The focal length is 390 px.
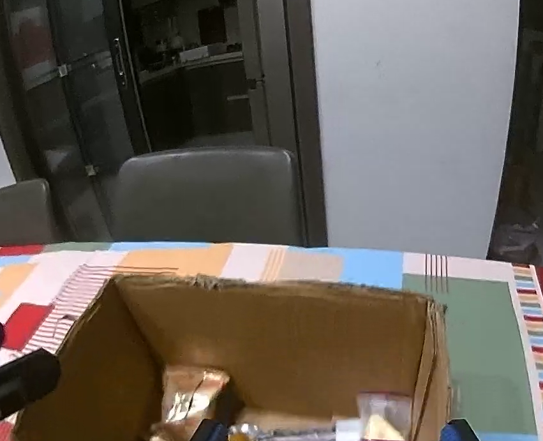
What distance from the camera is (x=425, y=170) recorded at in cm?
121.0

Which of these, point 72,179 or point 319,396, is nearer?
point 319,396

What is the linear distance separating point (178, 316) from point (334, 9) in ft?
3.49

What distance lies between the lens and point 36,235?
30.54 inches

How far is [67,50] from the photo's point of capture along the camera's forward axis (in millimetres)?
1451

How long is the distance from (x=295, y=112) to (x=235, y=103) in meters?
2.19

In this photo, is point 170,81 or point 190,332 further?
point 170,81

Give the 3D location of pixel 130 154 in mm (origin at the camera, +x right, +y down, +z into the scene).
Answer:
(-622, -316, 1659)

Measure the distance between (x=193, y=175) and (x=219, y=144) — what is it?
2743 millimetres

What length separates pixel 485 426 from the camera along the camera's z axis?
0.877ft

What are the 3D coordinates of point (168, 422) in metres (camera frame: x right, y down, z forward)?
(-0.088, 0.155, 0.279)

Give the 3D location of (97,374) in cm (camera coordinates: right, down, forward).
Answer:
(-13.1, 10.4, 25.3)

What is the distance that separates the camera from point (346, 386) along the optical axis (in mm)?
269

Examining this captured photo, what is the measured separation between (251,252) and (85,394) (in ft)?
1.11

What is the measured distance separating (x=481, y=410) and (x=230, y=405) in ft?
0.74

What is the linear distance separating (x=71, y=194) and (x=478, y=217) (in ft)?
6.14

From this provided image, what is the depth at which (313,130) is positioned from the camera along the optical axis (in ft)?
4.15

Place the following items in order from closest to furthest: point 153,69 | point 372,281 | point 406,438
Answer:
point 406,438
point 372,281
point 153,69

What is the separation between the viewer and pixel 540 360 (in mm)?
312

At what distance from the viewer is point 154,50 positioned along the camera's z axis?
348.5 cm

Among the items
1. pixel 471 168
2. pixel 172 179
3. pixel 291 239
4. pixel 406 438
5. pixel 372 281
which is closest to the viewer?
pixel 406 438

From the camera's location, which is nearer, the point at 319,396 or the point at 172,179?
the point at 319,396

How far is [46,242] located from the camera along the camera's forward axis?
0.77 meters
